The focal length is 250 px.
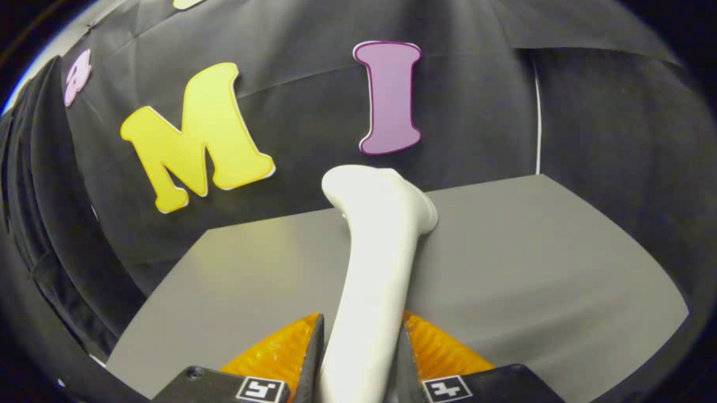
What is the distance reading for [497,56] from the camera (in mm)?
371

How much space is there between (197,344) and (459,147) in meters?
0.578

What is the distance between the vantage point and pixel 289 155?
0.498 m

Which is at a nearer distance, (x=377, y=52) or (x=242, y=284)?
(x=242, y=284)

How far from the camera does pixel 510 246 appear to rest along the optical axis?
180 mm

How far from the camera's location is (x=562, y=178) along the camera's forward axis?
42.3cm

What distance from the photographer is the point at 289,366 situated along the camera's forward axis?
0.082 metres

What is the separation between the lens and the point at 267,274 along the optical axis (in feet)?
0.708

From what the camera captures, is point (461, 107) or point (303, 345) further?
point (461, 107)

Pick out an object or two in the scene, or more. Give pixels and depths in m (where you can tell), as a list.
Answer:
- white garment steamer (369, 282)
- bare grey table (543, 274): 0.139 m

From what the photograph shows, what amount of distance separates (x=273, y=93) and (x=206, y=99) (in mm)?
148

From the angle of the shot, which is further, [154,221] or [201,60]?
[154,221]

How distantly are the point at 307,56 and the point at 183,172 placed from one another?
391mm

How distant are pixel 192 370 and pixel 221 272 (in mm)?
192

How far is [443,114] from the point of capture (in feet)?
1.577

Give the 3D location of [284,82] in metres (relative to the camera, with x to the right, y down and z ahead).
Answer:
(-0.143, -0.266, 0.423)

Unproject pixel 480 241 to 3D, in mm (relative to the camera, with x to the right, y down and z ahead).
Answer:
(105, 39, 198)

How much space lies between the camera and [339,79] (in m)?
0.434
